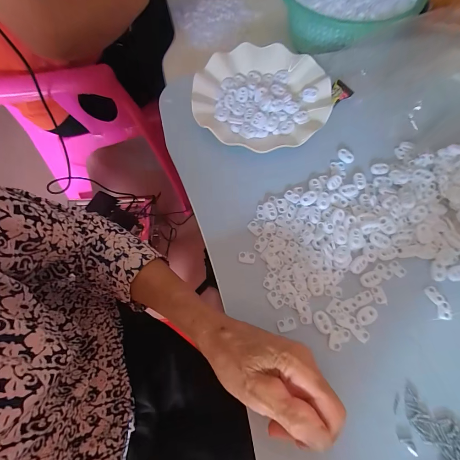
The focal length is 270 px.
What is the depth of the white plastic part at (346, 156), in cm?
34.3
